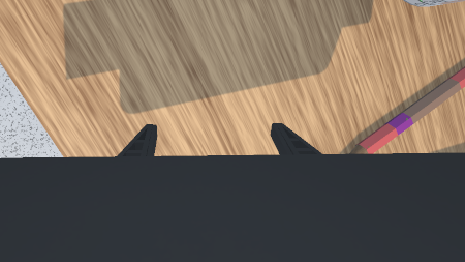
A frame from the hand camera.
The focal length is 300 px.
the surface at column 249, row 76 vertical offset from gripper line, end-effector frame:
0.010 m up.
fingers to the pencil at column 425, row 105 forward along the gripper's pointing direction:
0.038 m.
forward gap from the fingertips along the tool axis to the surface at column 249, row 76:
0.030 m.
